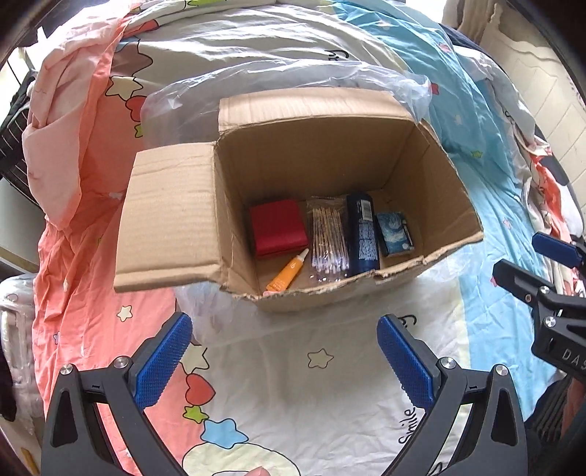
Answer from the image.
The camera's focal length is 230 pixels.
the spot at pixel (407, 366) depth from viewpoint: 2.9 in
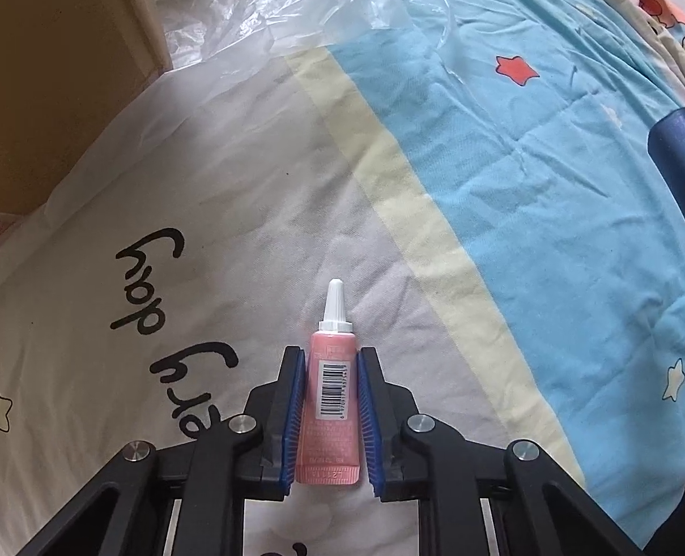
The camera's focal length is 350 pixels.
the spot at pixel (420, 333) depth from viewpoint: 5.3 in
